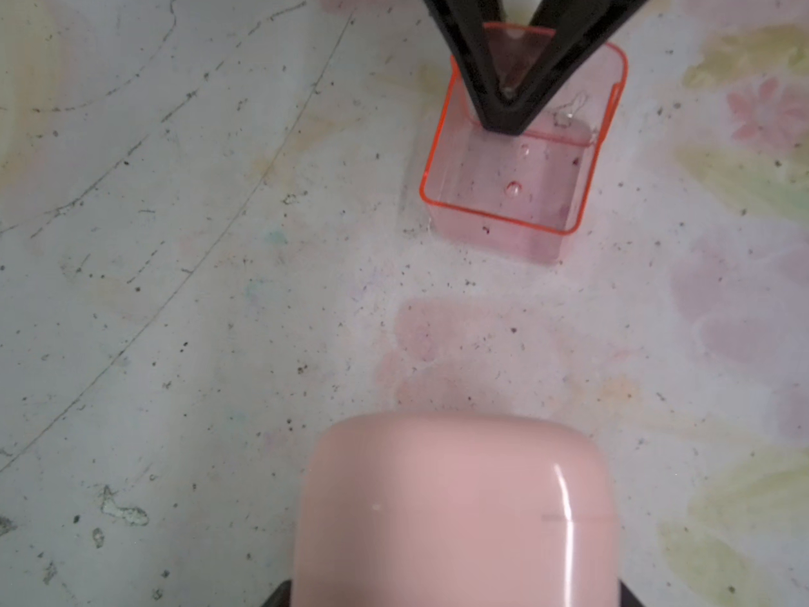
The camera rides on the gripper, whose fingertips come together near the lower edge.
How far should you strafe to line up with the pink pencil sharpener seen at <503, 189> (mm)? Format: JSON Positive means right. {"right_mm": 20}
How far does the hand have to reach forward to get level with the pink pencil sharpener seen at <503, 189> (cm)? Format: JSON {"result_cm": 11.0}
